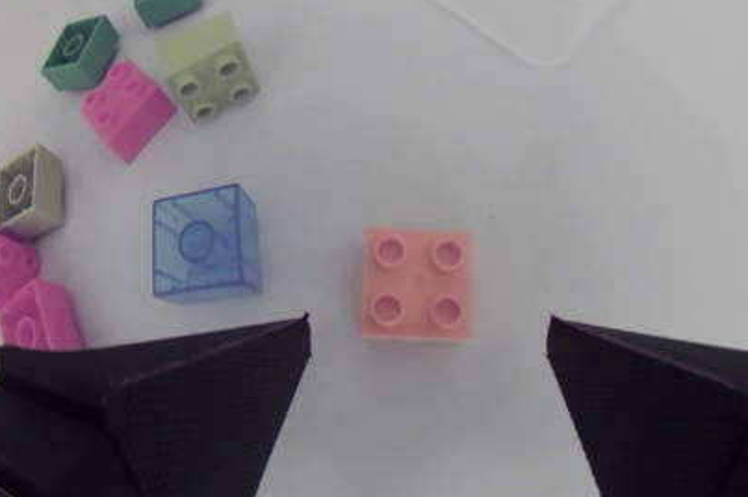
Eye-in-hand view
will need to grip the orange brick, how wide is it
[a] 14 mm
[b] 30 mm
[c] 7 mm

[b] 30 mm

